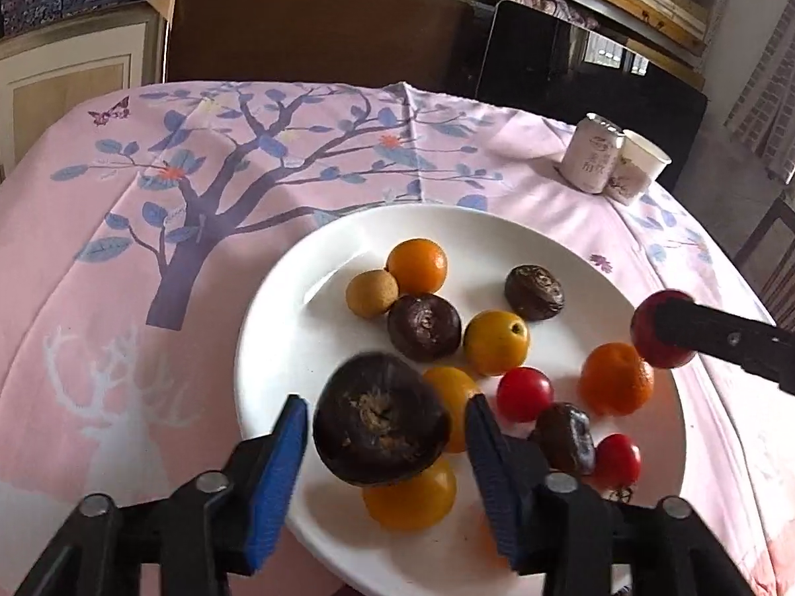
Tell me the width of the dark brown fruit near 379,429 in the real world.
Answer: roughly 3.8 cm
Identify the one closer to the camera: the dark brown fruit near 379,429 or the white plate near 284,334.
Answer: the dark brown fruit
